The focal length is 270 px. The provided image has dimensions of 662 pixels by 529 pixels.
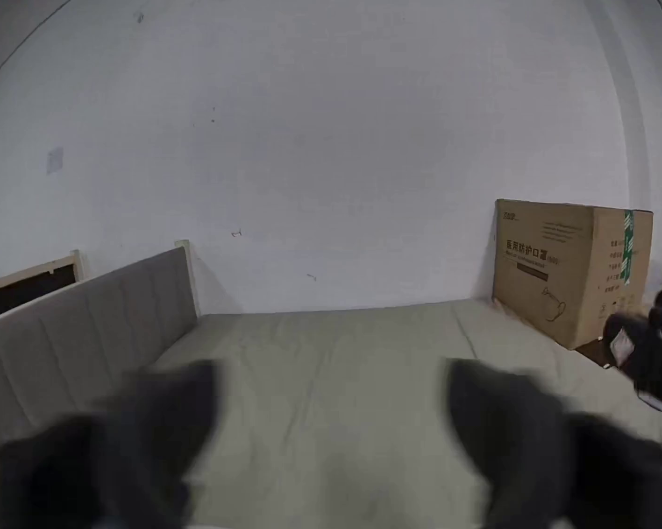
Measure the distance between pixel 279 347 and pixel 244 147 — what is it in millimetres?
852

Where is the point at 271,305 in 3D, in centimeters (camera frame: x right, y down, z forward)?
(-28.3, 19.6, 124.2)

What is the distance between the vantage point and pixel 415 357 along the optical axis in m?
0.807

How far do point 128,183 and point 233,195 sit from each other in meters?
0.635

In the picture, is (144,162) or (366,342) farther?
(144,162)

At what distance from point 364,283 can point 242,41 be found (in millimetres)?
1326

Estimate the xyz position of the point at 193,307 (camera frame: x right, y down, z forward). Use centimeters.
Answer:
(-64.7, 21.2, 114.3)

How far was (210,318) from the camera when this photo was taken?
118.5cm

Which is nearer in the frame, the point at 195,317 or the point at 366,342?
the point at 366,342

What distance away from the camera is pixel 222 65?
0.959 m

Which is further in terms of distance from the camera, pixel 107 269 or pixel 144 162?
pixel 107 269

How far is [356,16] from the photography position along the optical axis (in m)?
0.897

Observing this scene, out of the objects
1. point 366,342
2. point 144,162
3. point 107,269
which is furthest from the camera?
point 107,269

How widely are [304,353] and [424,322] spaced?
19.88 inches

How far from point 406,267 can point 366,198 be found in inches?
14.50

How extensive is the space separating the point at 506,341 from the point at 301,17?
166.2 centimetres

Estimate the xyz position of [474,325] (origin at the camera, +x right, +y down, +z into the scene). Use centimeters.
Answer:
(57.8, 25.2, 95.9)

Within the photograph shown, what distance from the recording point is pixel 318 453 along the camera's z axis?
1.552 feet

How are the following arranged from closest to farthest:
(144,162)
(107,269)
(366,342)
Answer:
(366,342), (144,162), (107,269)

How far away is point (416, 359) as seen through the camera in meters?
0.791

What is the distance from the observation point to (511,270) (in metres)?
1.061

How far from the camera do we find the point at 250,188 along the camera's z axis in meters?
1.111

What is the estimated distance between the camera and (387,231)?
116.1cm
